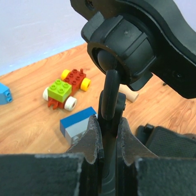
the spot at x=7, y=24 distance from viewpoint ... 13.5 inches
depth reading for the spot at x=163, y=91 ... 17.3 inches
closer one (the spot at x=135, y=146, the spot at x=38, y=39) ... the spot at x=135, y=146
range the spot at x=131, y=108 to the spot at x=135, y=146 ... 12.0 inches
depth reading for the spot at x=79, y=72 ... 15.3 inches
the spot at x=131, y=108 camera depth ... 15.1 inches
